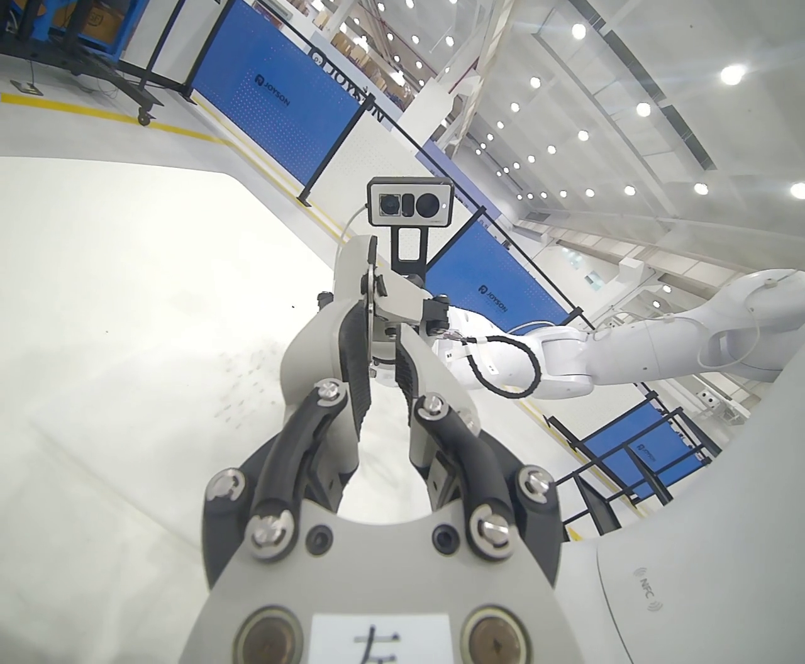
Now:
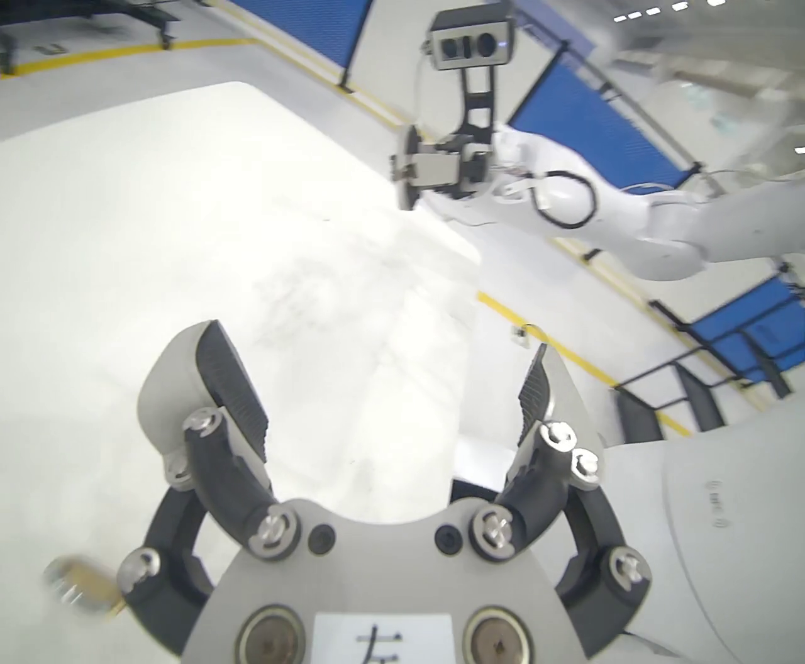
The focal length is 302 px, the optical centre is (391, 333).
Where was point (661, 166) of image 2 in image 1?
[552, 308]
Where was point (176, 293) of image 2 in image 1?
[135, 349]
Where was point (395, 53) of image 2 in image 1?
[351, 187]
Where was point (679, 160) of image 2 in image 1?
[565, 304]
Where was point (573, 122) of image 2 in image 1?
[484, 265]
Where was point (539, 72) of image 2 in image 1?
[461, 226]
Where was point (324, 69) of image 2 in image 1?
[287, 182]
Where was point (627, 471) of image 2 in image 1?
[566, 568]
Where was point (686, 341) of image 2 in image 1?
[580, 456]
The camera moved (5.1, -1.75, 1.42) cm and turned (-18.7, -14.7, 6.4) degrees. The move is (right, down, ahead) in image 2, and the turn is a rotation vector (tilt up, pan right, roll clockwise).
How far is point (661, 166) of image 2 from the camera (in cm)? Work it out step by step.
Same point in image 1: (552, 308)
Lens distortion: too large to triangulate
Depth by eye ≈ 255.6 cm
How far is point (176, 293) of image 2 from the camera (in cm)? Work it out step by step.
Same point in image 1: (135, 349)
Lens distortion: too large to triangulate
Depth by eye ≈ 27.9 cm
